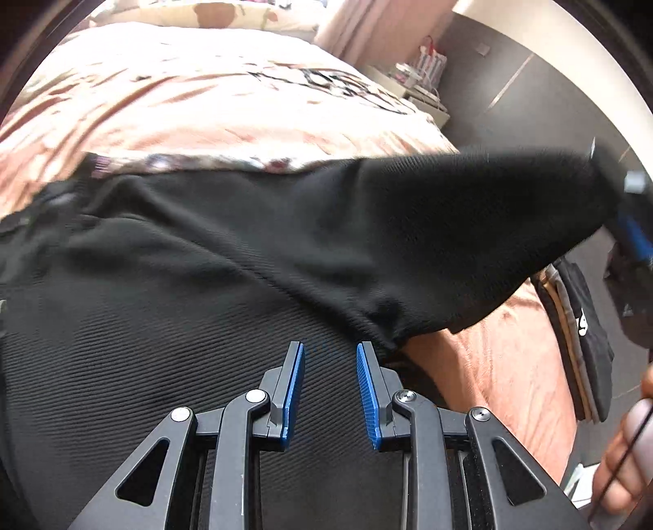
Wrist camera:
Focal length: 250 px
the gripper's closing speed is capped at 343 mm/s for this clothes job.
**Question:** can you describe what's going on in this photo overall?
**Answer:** a black textured garment is spread over a bed with a peachy cover, and part of it is lifted up toward a second gripper on the right. the open jaws of another gripper, with blue inner edges, are at the bottom. folded dark clothes, a grey tiled floor and a small bedside table are also in view.

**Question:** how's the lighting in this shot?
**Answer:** bright, with the far bedding quite washed out

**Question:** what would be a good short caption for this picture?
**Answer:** handling a black garment on a bed

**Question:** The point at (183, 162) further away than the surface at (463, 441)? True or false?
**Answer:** True.

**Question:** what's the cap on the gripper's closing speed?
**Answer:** it's capped at 343 mm/s.

